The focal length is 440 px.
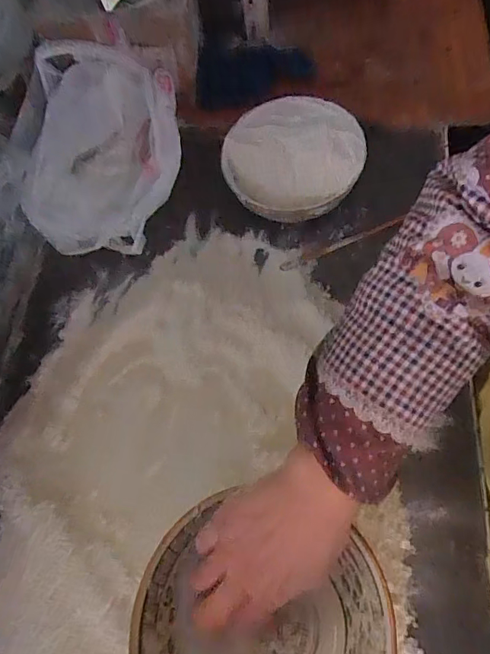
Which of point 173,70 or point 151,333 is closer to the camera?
point 151,333

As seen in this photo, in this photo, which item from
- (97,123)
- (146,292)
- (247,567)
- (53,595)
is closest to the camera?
(247,567)

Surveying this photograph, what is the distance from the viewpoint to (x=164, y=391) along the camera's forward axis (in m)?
0.524

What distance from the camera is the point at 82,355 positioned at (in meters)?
0.558

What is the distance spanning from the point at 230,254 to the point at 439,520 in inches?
15.89

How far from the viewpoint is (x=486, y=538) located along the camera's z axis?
469mm

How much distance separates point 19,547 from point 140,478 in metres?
0.140

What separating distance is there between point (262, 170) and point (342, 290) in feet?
0.631

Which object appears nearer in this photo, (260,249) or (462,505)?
(462,505)

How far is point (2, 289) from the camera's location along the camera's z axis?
565 millimetres

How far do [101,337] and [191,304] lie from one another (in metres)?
0.127

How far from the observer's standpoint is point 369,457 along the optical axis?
11.48 inches

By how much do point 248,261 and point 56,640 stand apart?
471 millimetres

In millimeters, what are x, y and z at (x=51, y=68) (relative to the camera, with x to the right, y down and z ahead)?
(-268, -358, 610)

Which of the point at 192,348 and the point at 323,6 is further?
the point at 323,6

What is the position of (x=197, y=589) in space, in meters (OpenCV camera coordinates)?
(-0.037, 0.207, 0.347)

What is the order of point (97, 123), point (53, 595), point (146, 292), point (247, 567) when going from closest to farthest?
point (247, 567) < point (53, 595) < point (146, 292) < point (97, 123)

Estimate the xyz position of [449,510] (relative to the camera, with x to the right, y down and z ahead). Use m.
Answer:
(0.221, 0.199, 0.476)

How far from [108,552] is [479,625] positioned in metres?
0.385

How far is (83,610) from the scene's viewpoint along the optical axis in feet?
1.459

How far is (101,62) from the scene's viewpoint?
611 mm

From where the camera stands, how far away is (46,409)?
0.531 metres

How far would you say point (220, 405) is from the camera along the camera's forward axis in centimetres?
51.7
